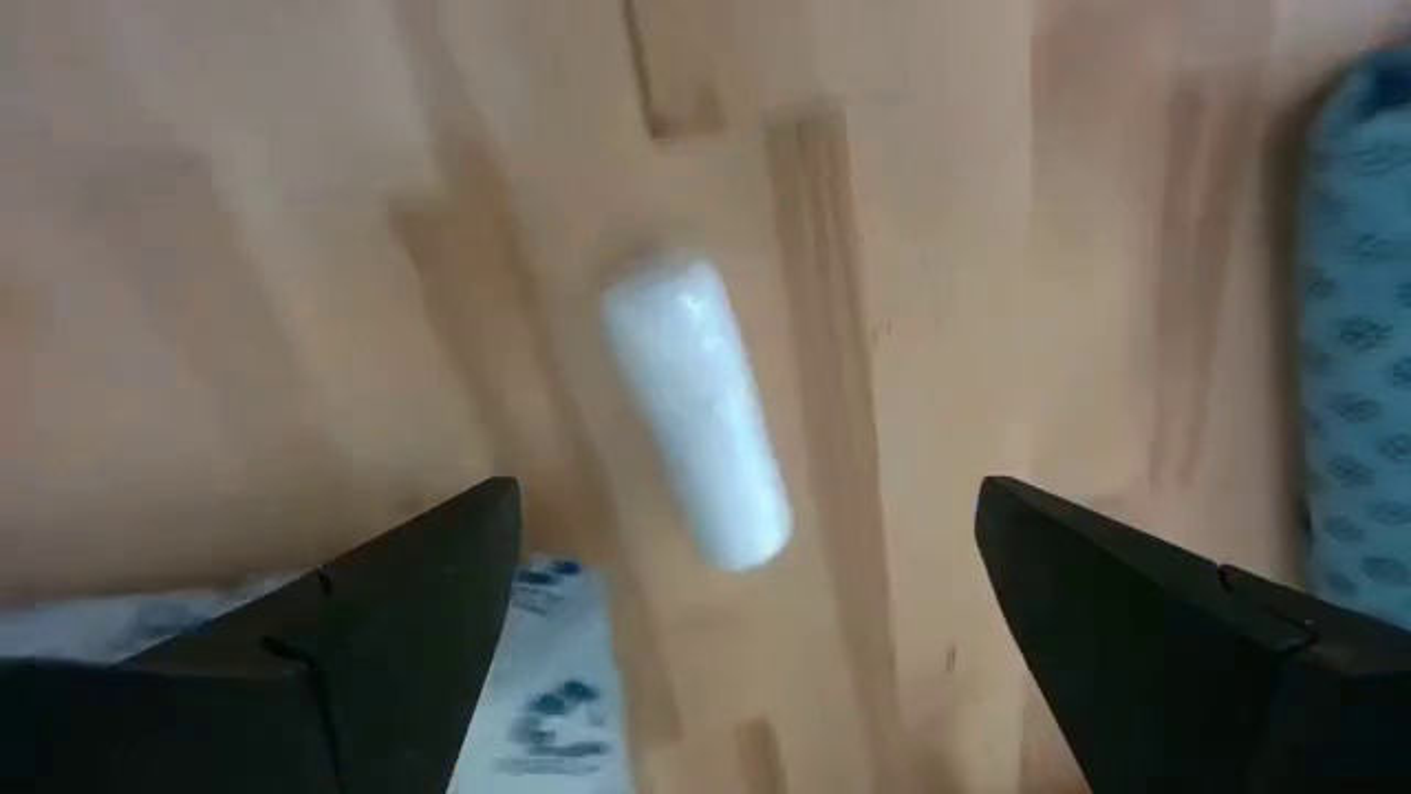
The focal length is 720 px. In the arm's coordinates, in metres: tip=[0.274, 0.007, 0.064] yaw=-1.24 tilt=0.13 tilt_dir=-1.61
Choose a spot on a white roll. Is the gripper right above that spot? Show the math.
White roll: at (699, 444)
Going straight down, the gripper lands at: (720, 385)
Offset right in the picture ≈ -0.004 m
Offset up in the picture ≈ -0.015 m
Picture right, in the arm's axes = (cos(yaw), sin(yaw)) = (cos(-1.24), sin(-1.24)) = (0.325, -0.946)
Picture up, in the arm's axes = (-sin(yaw), cos(yaw)) = (0.946, 0.325)
Move = offset right × picture right + offset up × picture up = -0.004 × (0.325, -0.946) + (-0.015) × (0.946, 0.325) = (-0.015, -0.001) m
Goal = tip + move = (0.274, 0.007) + (-0.015, -0.001) = (0.259, 0.006) m
Length of the move = √((-0.015)² + (-0.001)²) = 0.015 m
Lined up (within 0.02 m)? 0.015 < 0.02, so yes
